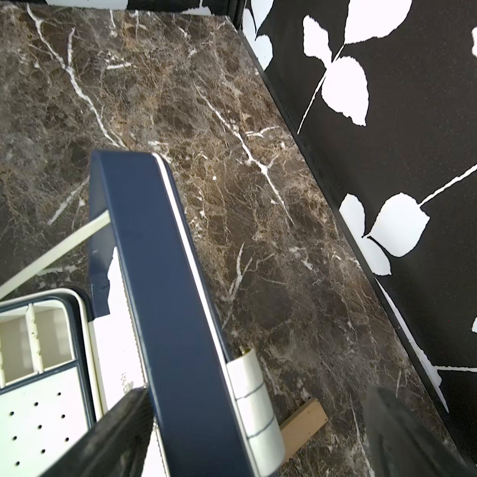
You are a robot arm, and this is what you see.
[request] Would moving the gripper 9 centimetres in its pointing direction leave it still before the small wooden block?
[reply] Yes.
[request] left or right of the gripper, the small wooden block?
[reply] Right.
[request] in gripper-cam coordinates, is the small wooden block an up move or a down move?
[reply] Down.
